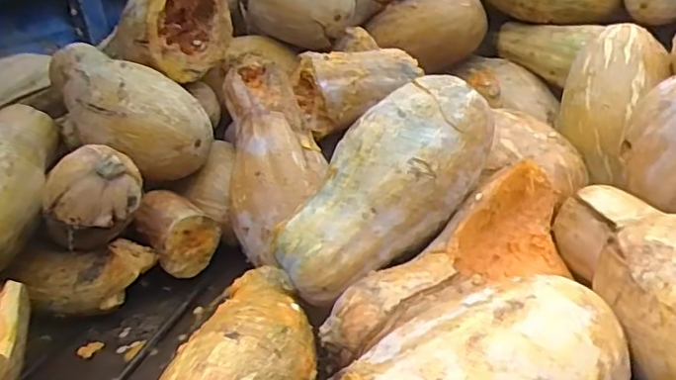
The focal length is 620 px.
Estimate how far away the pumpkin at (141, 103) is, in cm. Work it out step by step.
Endpoints: (49, 76), (209, 152)
Real size ≈ 20.3 cm
Size in the image = √((209 − 49)² + (152 − 76)²) = 177 px
Distance = focal length × real size ÷ size in the image = 620 × 20.3 ÷ 177 = 71.1 cm
